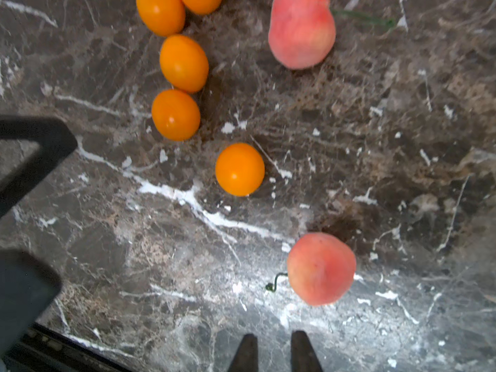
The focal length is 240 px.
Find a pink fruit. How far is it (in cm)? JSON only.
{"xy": [302, 32], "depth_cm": 12.9}
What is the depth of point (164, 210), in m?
0.205
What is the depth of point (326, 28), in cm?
13.0
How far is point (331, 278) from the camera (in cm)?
13.0
